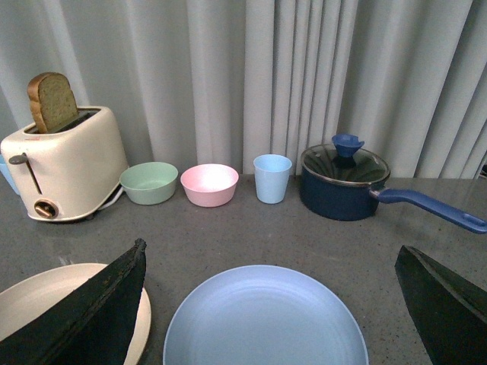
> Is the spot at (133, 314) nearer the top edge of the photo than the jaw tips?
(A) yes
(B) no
B
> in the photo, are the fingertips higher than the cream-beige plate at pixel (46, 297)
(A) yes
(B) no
A
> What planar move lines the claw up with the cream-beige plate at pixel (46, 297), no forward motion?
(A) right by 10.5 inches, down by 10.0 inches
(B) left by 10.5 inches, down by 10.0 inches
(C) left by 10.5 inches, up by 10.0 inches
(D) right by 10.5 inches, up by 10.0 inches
B
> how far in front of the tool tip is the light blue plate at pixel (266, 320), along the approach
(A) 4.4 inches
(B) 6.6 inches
B
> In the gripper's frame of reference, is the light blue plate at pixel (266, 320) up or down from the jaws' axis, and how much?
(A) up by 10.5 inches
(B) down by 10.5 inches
B
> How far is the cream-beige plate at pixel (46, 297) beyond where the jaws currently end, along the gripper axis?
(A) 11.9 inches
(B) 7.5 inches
B
